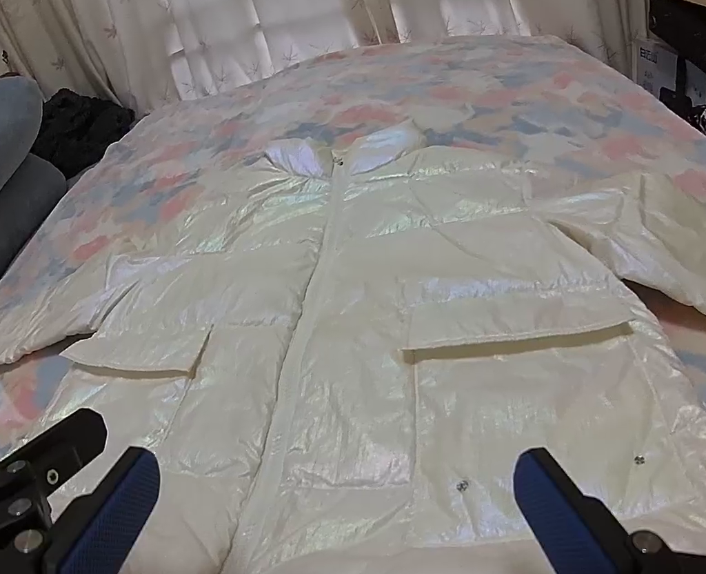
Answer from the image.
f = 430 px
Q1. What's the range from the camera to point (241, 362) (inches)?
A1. 13.4 in.

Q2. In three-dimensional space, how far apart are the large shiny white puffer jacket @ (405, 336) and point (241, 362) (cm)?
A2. 13.6 cm.

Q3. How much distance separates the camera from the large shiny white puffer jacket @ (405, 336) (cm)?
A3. 32.3 cm.

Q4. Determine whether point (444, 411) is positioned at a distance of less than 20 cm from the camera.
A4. No.

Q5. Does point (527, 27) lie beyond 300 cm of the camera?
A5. No.

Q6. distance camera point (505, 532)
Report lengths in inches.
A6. 7.3 in.

